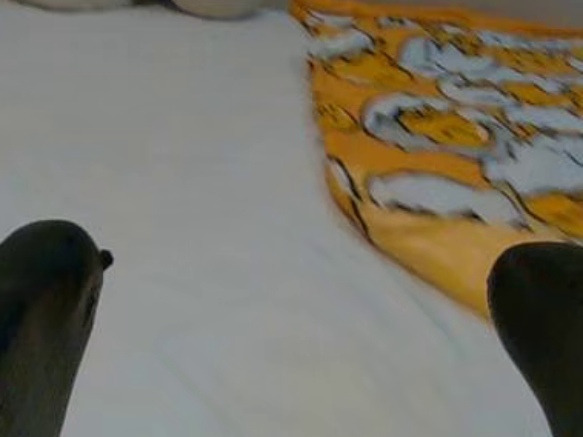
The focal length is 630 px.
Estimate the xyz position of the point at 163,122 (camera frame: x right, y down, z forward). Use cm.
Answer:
(-14.3, -10.7, 68.6)

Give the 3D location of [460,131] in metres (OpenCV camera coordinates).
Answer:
(0.196, -0.102, 0.739)

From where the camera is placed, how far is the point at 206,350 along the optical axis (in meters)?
0.384

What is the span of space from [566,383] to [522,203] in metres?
0.537

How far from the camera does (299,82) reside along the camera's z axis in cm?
85.3

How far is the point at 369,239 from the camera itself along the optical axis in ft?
1.704

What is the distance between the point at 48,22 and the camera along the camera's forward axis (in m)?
0.966

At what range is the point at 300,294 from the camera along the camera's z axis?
44.6 cm

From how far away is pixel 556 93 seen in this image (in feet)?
3.041

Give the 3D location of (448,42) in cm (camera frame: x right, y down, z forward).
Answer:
(26.4, -29.9, 106.7)

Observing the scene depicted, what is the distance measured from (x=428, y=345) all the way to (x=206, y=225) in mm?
202

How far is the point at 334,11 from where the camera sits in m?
1.203

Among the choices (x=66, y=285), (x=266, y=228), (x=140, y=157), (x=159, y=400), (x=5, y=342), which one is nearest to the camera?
(x=5, y=342)

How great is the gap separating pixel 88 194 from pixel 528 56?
2.799ft

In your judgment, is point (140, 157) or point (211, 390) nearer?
point (211, 390)

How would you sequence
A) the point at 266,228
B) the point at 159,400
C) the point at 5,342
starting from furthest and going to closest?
the point at 266,228 → the point at 159,400 → the point at 5,342

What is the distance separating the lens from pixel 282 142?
677mm

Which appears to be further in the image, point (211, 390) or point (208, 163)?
point (208, 163)

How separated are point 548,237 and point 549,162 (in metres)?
0.186

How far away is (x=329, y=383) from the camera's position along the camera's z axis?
0.374m

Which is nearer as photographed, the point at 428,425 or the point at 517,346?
the point at 517,346

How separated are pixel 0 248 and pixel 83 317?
1.8 centimetres
